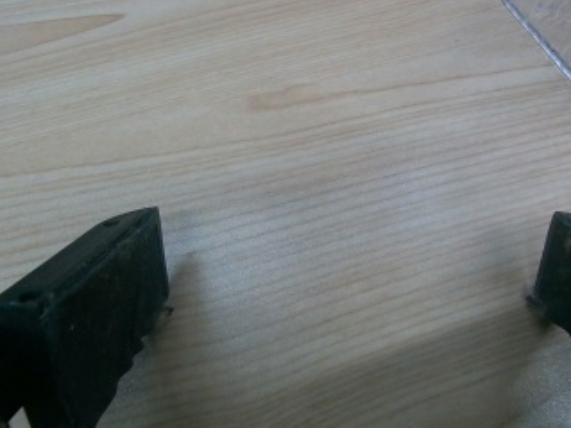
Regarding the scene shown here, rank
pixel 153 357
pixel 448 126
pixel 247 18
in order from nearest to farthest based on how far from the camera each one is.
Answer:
pixel 153 357 → pixel 448 126 → pixel 247 18

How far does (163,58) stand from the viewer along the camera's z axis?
0.447ft

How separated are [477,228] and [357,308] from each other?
1.61 inches

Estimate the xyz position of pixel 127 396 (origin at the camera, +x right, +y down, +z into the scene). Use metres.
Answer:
(-0.037, 0.043, 0.093)

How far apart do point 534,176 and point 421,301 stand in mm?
53

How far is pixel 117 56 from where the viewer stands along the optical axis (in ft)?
0.452

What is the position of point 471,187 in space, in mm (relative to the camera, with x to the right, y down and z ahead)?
(54, -8, 110)

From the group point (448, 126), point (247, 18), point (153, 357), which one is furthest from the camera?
point (247, 18)

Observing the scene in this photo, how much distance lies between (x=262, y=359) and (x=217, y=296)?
0.020 m

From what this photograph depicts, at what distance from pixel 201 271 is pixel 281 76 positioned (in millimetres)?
70

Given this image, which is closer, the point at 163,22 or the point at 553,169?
the point at 553,169

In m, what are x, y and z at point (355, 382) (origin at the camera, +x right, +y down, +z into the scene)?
(0.017, 0.040, 0.091)

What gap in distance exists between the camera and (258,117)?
12.4 cm

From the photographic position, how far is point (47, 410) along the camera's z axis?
6.2 centimetres

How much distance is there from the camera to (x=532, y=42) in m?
0.131

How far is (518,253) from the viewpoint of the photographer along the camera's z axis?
0.330 feet

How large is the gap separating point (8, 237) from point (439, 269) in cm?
11.8

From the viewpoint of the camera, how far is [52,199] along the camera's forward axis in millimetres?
116

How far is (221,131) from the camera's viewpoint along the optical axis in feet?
0.402

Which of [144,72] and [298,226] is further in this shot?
[144,72]

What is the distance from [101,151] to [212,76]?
0.140 ft

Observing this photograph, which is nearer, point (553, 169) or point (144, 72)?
point (553, 169)

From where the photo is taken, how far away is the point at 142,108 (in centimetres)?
12.8
